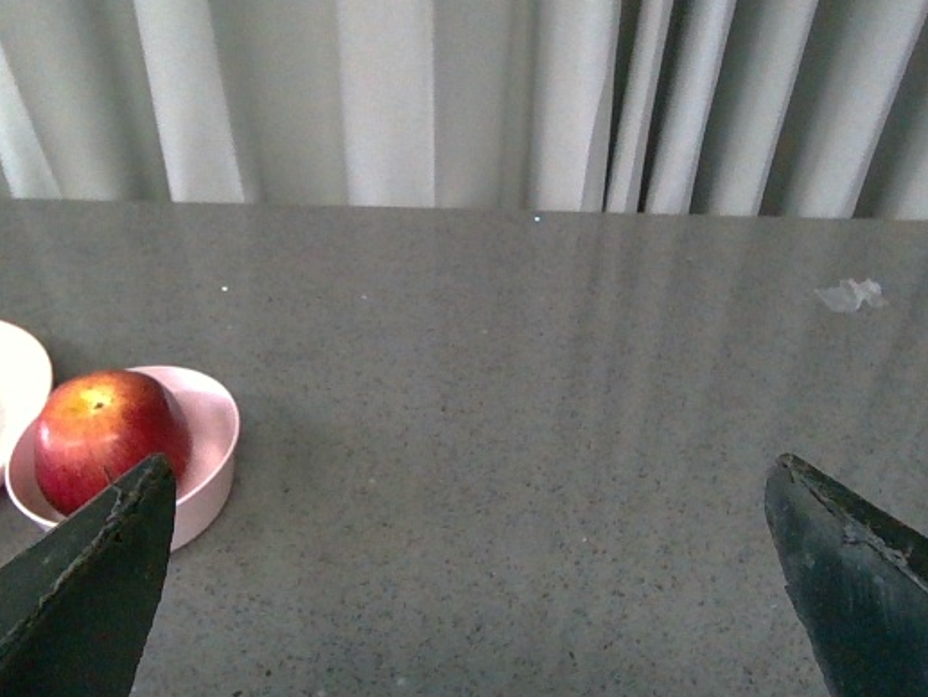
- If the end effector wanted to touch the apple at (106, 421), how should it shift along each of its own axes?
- 16.0 cm left, 15.3 cm down, 20.3 cm forward.
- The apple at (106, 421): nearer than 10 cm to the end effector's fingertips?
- No.
